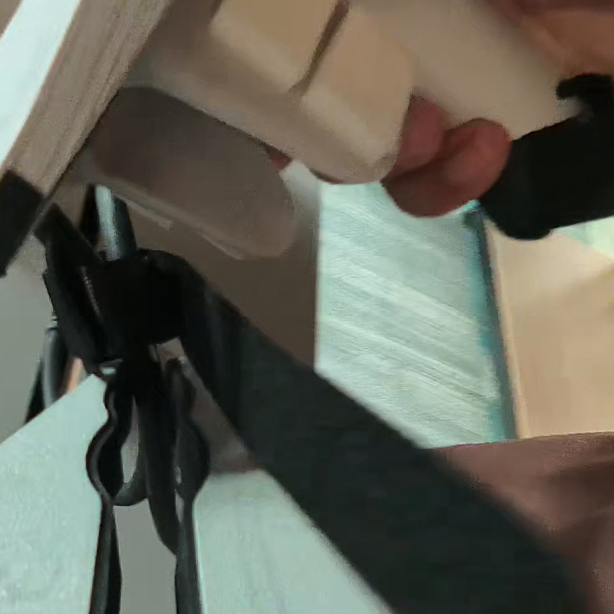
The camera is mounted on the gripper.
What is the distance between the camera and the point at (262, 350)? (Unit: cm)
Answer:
Looks like 10.1 cm.
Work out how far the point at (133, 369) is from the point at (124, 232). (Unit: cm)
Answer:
~2.8 cm
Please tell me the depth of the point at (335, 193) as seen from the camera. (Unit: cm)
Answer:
Around 183.7 cm.
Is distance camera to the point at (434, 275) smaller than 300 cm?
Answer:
yes
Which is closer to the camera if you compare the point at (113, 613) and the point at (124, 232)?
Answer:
The point at (113, 613) is nearer the lens.
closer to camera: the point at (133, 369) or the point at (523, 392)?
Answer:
The point at (133, 369) is nearer the lens.
